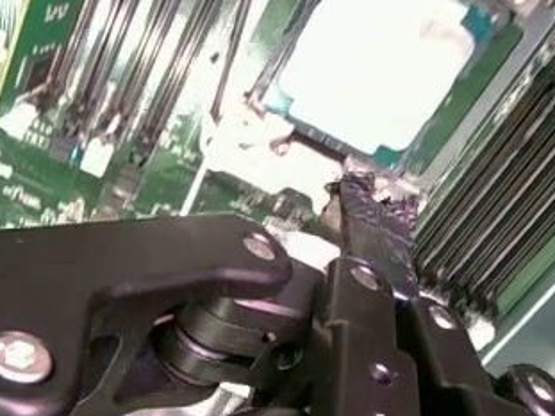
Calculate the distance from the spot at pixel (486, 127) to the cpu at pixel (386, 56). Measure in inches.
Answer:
1.6
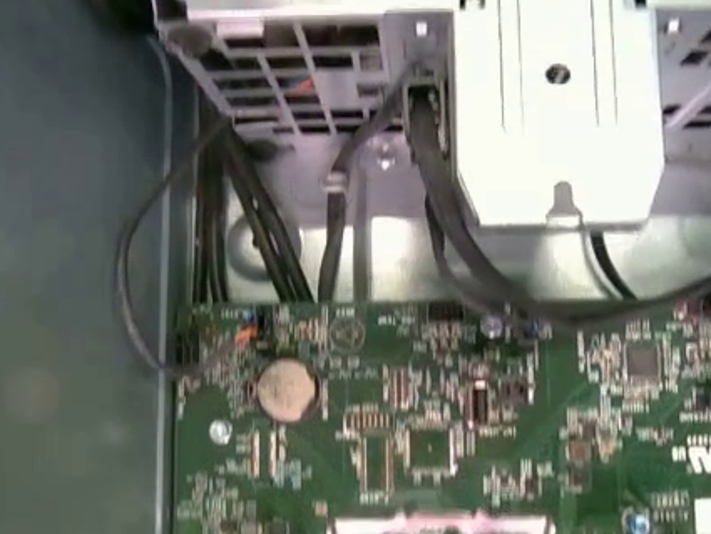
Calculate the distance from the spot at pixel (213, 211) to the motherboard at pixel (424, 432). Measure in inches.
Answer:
4.5
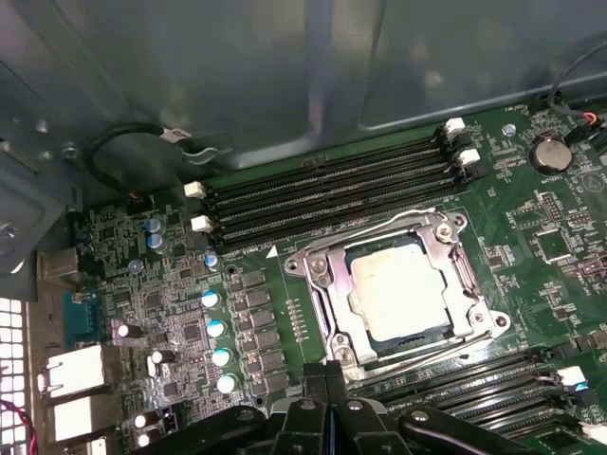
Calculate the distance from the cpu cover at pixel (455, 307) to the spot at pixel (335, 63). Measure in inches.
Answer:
5.1
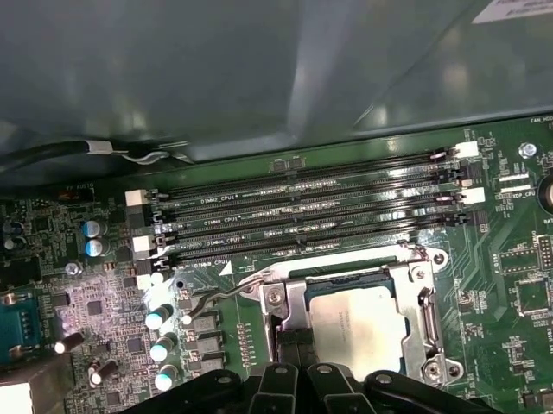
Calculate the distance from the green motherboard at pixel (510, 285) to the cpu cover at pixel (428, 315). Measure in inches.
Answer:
1.8
